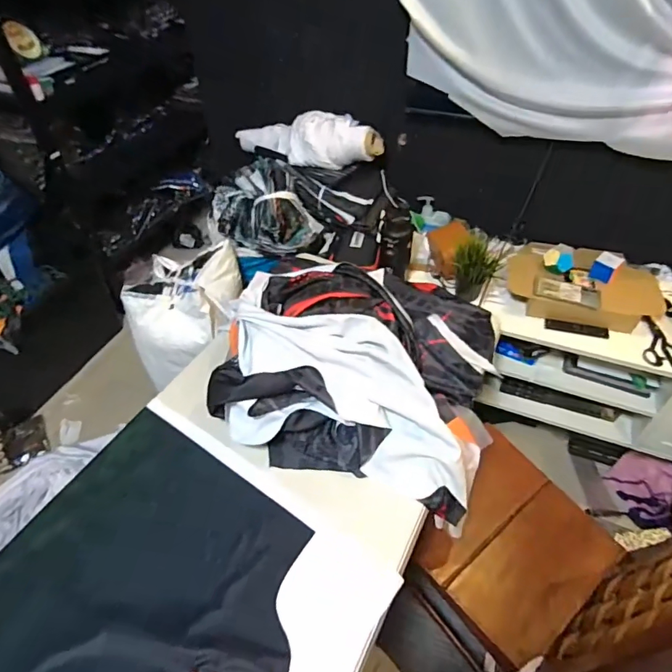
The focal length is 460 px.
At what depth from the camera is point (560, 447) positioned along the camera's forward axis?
1.713m

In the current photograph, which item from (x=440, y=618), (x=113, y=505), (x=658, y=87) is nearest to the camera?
(x=113, y=505)

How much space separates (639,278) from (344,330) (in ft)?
2.905

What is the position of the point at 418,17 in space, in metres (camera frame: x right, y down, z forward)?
(0.201, -0.775, 1.076)

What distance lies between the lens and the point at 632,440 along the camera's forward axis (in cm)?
134.1

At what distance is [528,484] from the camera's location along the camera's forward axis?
1.095 meters

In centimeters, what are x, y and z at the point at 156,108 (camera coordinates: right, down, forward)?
(-90.8, -115.6, 227.6)

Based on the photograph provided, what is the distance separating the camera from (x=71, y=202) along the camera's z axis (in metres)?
1.904

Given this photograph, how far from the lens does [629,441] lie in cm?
134.8

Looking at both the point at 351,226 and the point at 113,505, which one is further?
the point at 351,226

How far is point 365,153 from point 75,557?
116.5cm

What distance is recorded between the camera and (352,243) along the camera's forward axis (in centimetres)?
139.4

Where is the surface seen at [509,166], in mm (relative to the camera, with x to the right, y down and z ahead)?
(491, -480, 1263)

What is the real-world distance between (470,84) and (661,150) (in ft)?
1.574

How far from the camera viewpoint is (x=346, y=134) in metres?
1.298

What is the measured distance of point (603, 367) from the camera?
1.281 m

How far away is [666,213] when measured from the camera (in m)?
1.163

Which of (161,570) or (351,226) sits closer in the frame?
(161,570)

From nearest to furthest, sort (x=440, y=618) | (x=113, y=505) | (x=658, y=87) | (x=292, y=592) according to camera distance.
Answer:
(x=292, y=592), (x=113, y=505), (x=658, y=87), (x=440, y=618)

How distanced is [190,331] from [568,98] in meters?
1.137

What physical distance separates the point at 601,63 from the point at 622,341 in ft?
2.182

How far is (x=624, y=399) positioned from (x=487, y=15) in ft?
3.504

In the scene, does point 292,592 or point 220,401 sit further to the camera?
point 220,401
